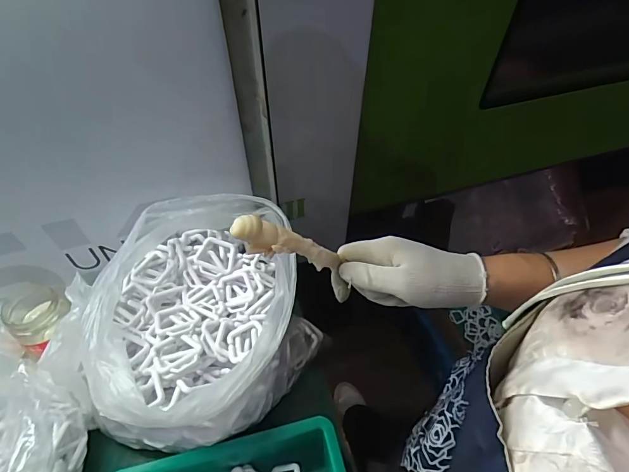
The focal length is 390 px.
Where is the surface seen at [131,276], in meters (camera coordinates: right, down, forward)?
(-0.244, 0.054, 0.519)

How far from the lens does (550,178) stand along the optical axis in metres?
1.55

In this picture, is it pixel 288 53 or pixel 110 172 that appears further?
pixel 110 172

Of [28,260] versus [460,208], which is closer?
[28,260]

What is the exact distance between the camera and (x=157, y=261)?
0.55 metres

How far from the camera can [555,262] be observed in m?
0.36

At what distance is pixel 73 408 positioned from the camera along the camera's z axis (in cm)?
48.3

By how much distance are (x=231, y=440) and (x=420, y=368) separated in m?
0.99

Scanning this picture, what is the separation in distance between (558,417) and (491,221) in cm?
139.5

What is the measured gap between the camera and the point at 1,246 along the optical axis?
1.637 ft

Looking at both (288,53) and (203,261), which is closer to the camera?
(288,53)

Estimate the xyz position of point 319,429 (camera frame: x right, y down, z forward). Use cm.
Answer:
(0.6, 23.7, 47.4)

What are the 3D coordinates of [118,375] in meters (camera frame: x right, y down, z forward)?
(-0.190, 0.136, 0.377)

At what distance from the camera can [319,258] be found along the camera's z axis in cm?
34.8

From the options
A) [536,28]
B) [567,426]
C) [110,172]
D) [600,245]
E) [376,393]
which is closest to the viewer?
[567,426]

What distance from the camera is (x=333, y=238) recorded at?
701mm

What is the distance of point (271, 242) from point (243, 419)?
10.49 inches

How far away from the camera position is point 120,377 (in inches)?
14.84

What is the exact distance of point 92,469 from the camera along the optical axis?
499 millimetres

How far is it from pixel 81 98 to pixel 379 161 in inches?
18.65

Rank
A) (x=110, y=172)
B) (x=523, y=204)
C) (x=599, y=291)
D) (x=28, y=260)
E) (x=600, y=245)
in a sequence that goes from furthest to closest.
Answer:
(x=523, y=204), (x=110, y=172), (x=28, y=260), (x=600, y=245), (x=599, y=291)

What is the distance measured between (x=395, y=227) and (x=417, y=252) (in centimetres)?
87.0

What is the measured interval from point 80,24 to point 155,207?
0.804 ft
